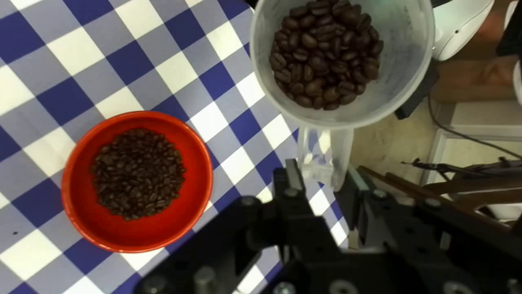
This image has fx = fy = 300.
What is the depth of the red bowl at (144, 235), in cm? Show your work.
True size ≈ 15.7 cm
Edges: (137, 111), (137, 252)
Apparent size = 252 - 111 = 141 px
Depth = focal length · true size / apparent size = 300 · 15.7 / 141 = 33.4 cm
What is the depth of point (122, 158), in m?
0.363
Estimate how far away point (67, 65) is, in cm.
34.5
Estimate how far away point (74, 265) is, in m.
0.354
